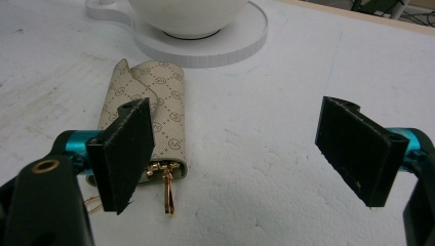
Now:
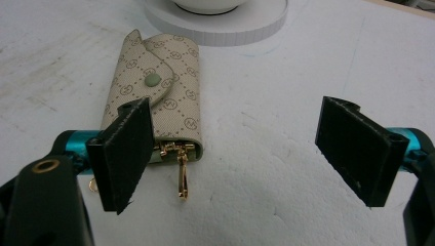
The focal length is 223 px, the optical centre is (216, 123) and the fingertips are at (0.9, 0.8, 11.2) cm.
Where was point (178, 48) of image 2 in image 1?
[163, 74]
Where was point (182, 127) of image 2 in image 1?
[166, 148]
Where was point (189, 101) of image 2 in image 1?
[173, 123]
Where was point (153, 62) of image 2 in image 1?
[139, 88]
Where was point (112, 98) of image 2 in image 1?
[102, 125]
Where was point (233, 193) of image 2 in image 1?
[217, 207]
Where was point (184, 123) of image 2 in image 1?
[168, 144]
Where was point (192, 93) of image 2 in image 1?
[176, 115]
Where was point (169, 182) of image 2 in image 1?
[157, 200]
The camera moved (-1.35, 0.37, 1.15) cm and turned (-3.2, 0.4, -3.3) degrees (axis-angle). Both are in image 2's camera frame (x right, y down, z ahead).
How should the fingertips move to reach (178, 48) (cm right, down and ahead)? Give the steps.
In image 1: (163, 74)
Lens distortion: small
Without the rotation = (163, 74) rotated by (3.2, -0.4, 3.3) degrees = (164, 58)
Disparity in x = 164 − 178 = -14 px
Pixels from centre = 164 − 216 = -52 px
Depth = (focal length × move right − pixels from centre × move ahead) / disparity = (223 × (-1.35) − (-52) × 1.15) / (-14) = (-301.05 − (-59.8)) / (-14) = -241.25 / (-14) = 17.2 cm
Right of the camera = (x − centre x) × depth / focal length = (178 − 216) × 17.2 / 223 = -2.9 cm
Down from the camera = (y − centre y) × depth / focal length = (48 − 123) × 17.2 / 223 = -5.8 cm
Offset = (right, down, depth) − fingertips = (-2.9, -5.8, 17.2) − (0.9, 0.8, 11.2) = (-3.8, -6.6, 6.0) cm
Would the fingertips close on that exact spot? no
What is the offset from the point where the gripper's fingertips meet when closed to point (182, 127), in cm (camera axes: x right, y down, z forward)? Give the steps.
In image 1: (166, 148)
Lens distortion: small
Without the rotation = (166, 148) rotated by (3.2, -0.4, 3.3) degrees = (164, 133)
Disparity in x = 164 − 182 = -18 px
Pixels from centre = 164 − 216 = -52 px
Depth = (focal length × move right − pixels from centre × move ahead) / disparity = (223 × (-1.35) − (-52) × 1.15) / (-18) = (-301.05 − (-59.8)) / (-18) = -241.25 / (-18) = 13.4 cm
Right of the camera = (x − centre x) × depth / focal length = (182 − 216) × 13.4 / 223 = -2.0 cm
Down from the camera = (y − centre y) × depth / focal length = (127 − 123) × 13.4 / 223 = 0.2 cm
Offset = (right, down, depth) − fingertips = (-2.0, 0.2, 13.4) − (0.9, 0.8, 11.2) = (-2.9, -0.6, 2.2) cm
Would the fingertips close on that exact spot? no
